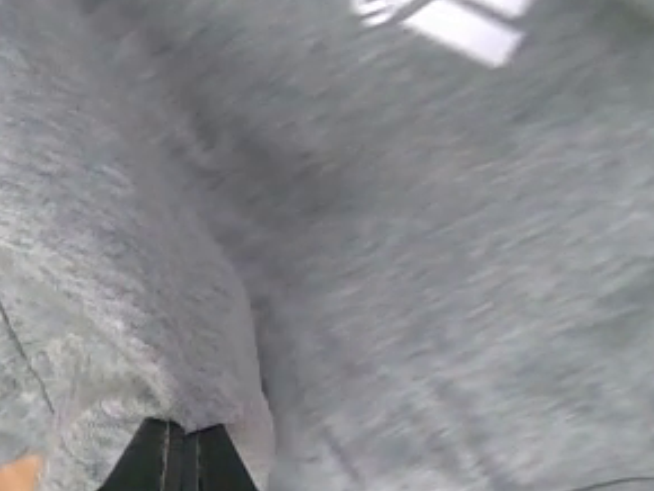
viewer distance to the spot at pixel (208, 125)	25.1 cm
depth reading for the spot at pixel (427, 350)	26.6 cm
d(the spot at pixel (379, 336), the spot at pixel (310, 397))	2.9 cm
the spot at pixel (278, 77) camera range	24.6 cm
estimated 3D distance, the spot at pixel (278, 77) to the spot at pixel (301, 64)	0.7 cm
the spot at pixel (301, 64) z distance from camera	24.4 cm
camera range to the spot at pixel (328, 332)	26.6 cm
